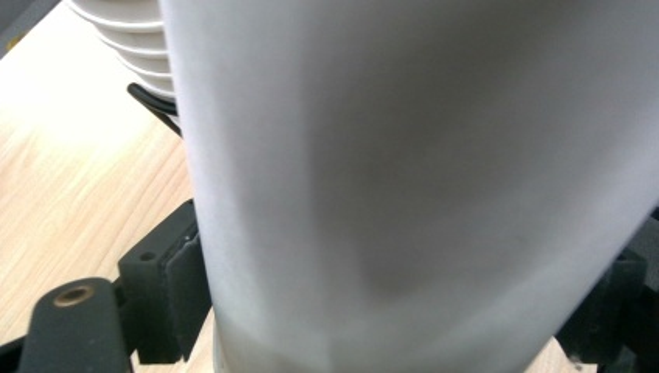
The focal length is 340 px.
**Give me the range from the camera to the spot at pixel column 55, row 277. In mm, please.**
I'd estimate 269 millimetres.

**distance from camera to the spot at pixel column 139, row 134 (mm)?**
Looks like 315 millimetres.

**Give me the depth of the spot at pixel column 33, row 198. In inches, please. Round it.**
12 inches.

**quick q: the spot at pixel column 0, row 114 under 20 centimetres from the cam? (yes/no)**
No

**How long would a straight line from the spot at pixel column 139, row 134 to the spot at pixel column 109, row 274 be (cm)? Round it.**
Straight line: 13 centimetres.

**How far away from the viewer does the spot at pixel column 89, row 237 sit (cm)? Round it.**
Looks like 28 centimetres.

